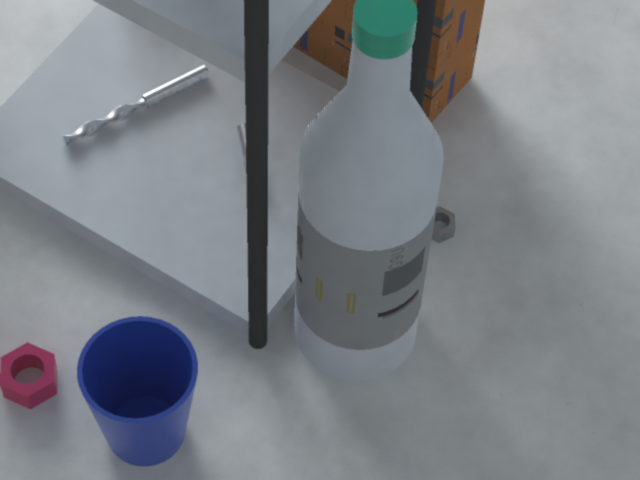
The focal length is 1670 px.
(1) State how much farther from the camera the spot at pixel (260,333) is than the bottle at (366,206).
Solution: around 15.3 cm
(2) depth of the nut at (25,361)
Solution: around 100.6 cm
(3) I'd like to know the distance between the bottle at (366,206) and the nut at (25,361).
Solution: around 26.7 cm
